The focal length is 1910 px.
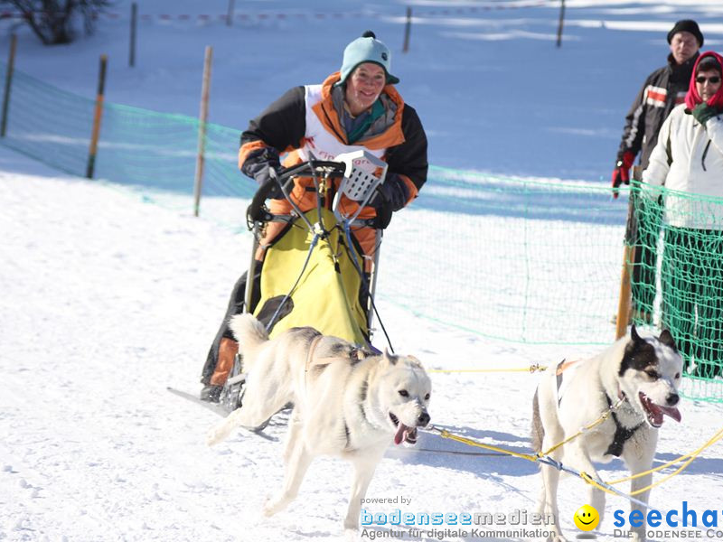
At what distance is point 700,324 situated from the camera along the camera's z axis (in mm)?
11492

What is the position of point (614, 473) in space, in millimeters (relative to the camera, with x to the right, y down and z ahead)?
(1131, 908, 8554)

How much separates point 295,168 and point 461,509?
1884mm

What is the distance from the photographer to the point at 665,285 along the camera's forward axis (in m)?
12.3

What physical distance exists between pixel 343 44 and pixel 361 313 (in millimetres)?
33836

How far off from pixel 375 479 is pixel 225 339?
61.0 inches

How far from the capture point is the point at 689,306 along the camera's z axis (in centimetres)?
1178

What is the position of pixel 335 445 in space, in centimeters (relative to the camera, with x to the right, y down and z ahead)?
(-9, 60, 662)

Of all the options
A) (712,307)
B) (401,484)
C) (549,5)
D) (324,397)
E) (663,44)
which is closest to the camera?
(324,397)

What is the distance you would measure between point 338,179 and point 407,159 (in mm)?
413

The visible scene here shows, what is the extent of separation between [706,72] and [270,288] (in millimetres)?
3178

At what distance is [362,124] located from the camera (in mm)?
9102

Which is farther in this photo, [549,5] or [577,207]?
[549,5]

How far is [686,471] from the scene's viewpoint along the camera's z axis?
8598 millimetres

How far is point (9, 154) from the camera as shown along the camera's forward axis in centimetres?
2739

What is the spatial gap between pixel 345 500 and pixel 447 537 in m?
0.71

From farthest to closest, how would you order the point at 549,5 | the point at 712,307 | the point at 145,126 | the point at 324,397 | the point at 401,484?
the point at 549,5 → the point at 145,126 → the point at 712,307 → the point at 401,484 → the point at 324,397

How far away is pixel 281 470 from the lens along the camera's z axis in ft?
26.8

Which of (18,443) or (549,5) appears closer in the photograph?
(18,443)

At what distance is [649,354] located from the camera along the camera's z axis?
6.44m

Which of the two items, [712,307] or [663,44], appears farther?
[663,44]

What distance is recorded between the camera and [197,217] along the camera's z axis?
2055cm

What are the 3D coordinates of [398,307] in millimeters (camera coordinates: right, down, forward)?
(279, 279, 14600)
